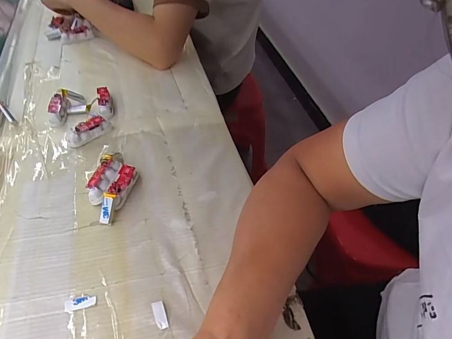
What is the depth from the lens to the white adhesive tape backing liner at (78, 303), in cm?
31.3
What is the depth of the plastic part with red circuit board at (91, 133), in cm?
46.0
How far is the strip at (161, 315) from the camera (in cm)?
30.9
